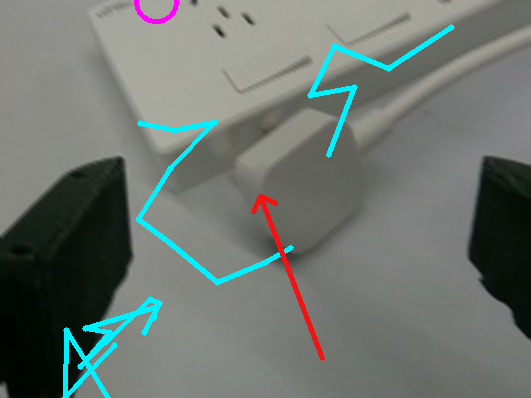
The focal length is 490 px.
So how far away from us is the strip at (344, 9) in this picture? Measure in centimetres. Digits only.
19.1
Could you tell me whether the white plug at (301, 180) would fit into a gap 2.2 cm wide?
No.
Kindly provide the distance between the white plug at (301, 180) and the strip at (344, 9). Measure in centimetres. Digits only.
8.3
